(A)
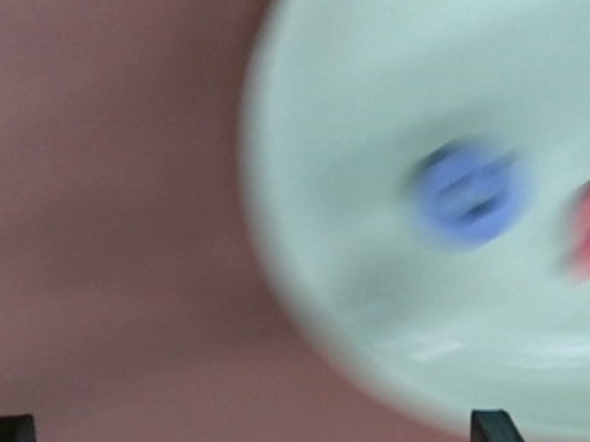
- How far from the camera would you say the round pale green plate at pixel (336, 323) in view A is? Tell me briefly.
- Close to 0.219 m.
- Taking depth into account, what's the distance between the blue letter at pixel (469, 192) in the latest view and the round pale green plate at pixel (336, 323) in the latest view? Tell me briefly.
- Estimated: 0.055 m.
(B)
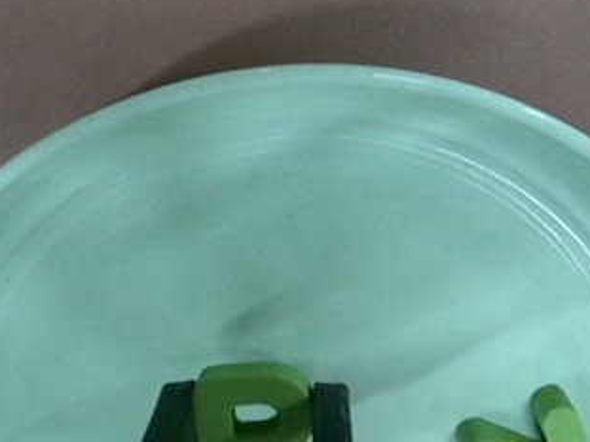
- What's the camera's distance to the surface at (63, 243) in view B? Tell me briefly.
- It's 0.161 m away.
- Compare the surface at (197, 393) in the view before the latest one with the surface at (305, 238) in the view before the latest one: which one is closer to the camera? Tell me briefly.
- The surface at (305, 238) in the view before the latest one is nearer.
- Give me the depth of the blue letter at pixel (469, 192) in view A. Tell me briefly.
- The depth is 0.218 m.
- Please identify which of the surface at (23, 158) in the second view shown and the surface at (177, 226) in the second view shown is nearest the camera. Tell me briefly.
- The surface at (23, 158) in the second view shown is nearer.
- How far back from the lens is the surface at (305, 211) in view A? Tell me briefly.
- Roughly 0.211 m from the viewpoint.
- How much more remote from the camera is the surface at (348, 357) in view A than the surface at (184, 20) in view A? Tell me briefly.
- Approximately 0.052 m.
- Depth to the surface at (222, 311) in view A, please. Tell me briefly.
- Close to 0.253 m.
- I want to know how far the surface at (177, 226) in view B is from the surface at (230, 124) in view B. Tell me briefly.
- Around 0.029 m, point to point.
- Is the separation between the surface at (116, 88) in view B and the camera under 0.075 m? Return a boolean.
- false
